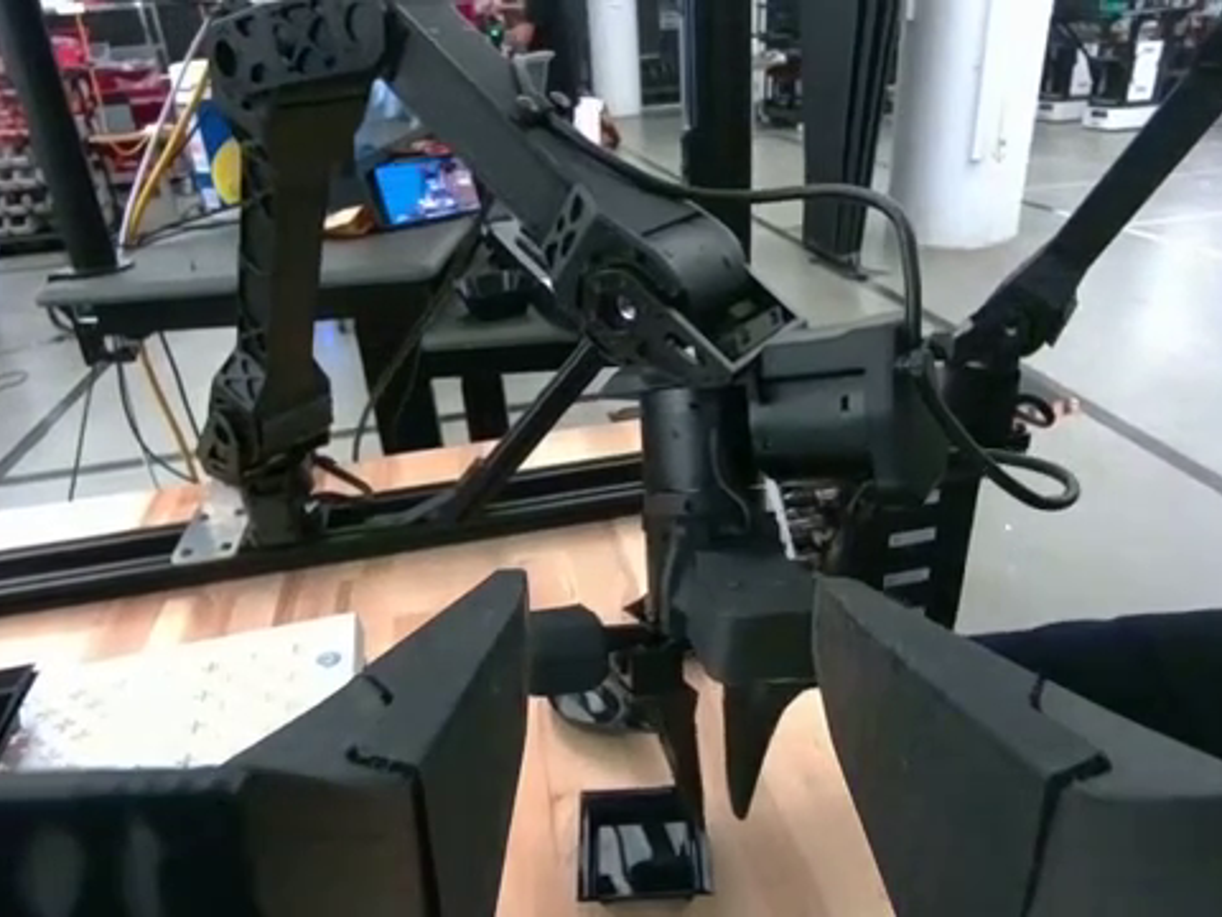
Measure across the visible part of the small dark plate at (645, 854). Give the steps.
Actual span ~ 6.2 cm
Edge pixels: (581, 848), (706, 841)
Span in pixels = sqrt((706 - 581)**2 + (848 - 841)**2) = 125 px
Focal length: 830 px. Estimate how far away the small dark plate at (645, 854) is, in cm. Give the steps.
Depth = focal length * actual span / span in pixels = 830 * 6.2 / 125 = 41.2 cm
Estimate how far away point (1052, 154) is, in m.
5.220
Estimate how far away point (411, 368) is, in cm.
98.0
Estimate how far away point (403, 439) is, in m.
1.024
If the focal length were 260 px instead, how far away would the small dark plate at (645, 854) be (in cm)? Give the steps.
Depth = focal length * actual span / span in pixels = 260 * 6.2 / 125 = 12.9 cm
